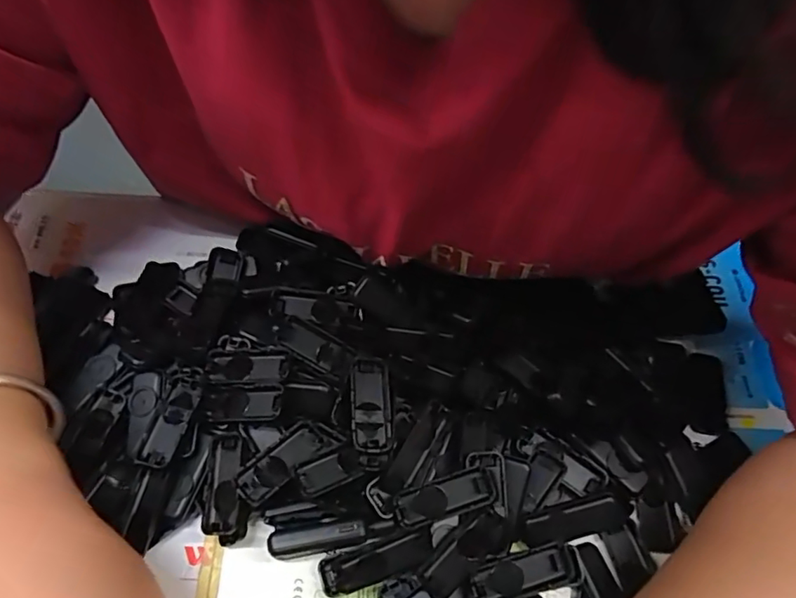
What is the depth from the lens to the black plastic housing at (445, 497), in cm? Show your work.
Opposite edges: (397, 514), (493, 481)
Actual size across the view: about 4.8 cm
Size in pixels = sqrt((493 - 397)^2 + (514 - 481)^2) = 102 px
Focal length: about 540 px
Distance from the camera = focal length * actual size / size in pixels = 540 * 4.8 / 102 = 25.4 cm
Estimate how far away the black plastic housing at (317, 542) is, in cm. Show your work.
Opposite edges: (267, 548), (367, 532)
Actual size across the view: about 4.7 cm
Size in pixels = sqrt((367 - 267)^2 + (548 - 532)^2) = 101 px
Distance from the camera = focal length * actual size / size in pixels = 540 * 4.7 / 101 = 25.1 cm
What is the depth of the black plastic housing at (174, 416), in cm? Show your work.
Opposite edges: (195, 377), (150, 467)
Actual size across the view: about 4.8 cm
Size in pixels = sqrt((195 - 150)^2 + (467 - 377)^2) = 101 px
Distance from the camera = focal length * actual size / size in pixels = 540 * 4.8 / 101 = 25.7 cm
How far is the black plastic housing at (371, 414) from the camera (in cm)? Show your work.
Opposite edges: (369, 359), (372, 469)
Actual size across the view: about 5.2 cm
Size in pixels = sqrt((372 - 369)^2 + (469 - 359)^2) = 110 px
Distance from the camera = focal length * actual size / size in pixels = 540 * 5.2 / 110 = 25.5 cm
